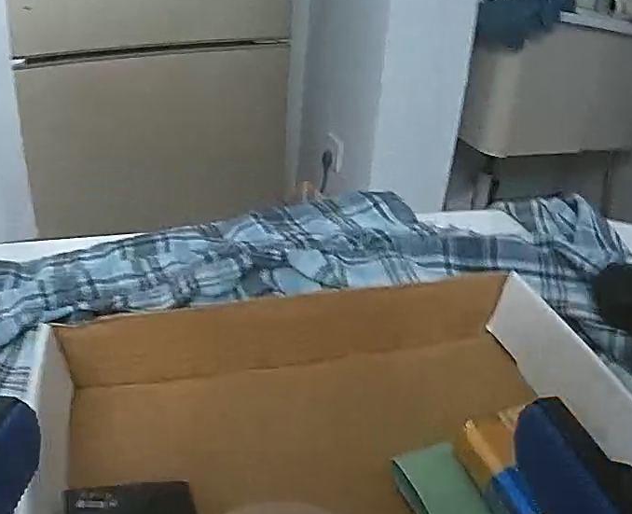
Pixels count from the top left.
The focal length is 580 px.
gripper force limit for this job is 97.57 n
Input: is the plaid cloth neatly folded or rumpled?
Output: rumpled
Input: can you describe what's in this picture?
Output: an open cardboard box with a few items in it sits in front of a crumpled blue plaid cloth, with a beige fridge-like appliance and a wall outlet behind.
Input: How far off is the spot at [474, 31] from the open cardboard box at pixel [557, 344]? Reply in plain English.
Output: ~124.4 centimetres
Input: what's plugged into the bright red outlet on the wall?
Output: the outlet is white, with a dark plug in it
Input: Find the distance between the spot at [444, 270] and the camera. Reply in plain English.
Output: Approximately 35.2 centimetres.
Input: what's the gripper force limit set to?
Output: 97.57 n
